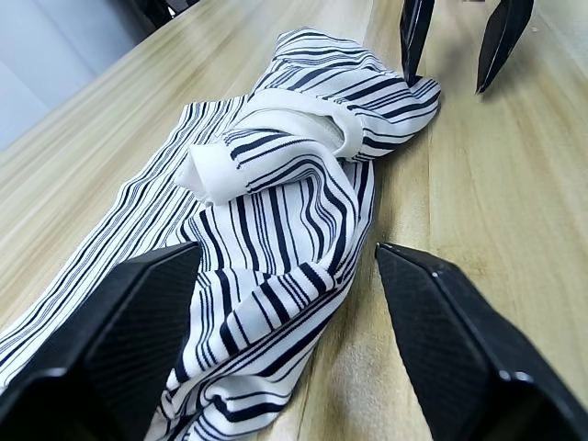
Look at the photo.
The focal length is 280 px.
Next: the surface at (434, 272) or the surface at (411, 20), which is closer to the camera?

The surface at (434, 272)

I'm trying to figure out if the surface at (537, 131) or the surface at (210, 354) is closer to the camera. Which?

The surface at (210, 354)

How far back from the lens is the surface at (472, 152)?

162 mm

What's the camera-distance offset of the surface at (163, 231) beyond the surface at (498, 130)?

49 mm

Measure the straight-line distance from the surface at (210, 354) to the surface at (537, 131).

202 mm

